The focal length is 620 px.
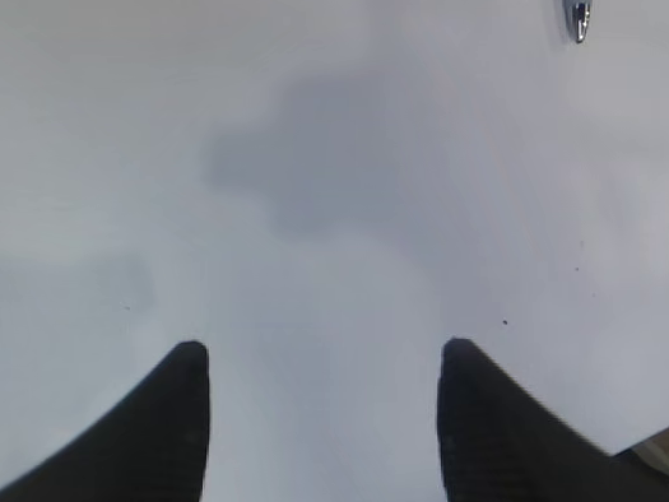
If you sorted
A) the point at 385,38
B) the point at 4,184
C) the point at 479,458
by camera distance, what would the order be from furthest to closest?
1. the point at 385,38
2. the point at 4,184
3. the point at 479,458

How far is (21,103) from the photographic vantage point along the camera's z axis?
0.230 metres

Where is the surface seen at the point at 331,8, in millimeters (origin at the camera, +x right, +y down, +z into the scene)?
(-1, -99, 253)

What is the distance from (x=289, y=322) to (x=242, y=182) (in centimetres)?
5.7

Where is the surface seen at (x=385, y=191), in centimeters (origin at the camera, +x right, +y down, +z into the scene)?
(2.0, -2.4, 25.1)

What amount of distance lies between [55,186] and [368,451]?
154mm

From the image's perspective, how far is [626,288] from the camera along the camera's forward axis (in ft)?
0.871

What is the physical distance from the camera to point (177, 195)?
0.237m

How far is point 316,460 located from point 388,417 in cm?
3.1

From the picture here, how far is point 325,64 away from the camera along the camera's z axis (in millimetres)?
251

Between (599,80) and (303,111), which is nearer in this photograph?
(303,111)

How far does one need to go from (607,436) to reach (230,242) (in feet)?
0.553

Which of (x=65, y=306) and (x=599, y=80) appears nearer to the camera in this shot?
(x=65, y=306)

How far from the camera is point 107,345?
23.0 cm

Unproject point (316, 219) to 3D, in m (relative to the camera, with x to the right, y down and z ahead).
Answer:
(-0.007, -0.012, 0.246)

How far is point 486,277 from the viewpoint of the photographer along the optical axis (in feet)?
0.839

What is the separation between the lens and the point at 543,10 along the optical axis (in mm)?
268

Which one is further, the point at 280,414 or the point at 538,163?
the point at 538,163

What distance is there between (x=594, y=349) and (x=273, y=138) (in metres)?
0.155

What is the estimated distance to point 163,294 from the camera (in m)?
0.234

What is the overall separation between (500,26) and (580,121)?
0.173 feet

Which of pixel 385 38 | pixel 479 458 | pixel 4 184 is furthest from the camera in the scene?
pixel 385 38

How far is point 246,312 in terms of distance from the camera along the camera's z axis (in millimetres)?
239
